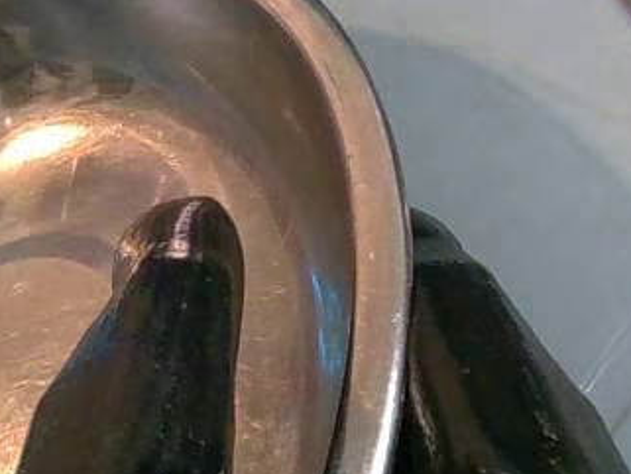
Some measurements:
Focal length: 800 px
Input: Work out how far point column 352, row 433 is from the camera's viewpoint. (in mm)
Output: about 65 millimeters
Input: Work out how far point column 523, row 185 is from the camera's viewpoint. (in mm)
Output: about 115 millimeters
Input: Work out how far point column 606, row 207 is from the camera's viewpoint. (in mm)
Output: about 108 millimeters
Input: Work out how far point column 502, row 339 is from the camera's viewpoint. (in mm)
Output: about 74 millimeters
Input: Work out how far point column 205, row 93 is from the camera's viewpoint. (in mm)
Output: about 135 millimeters
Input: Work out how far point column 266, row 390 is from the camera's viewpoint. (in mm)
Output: about 112 millimeters
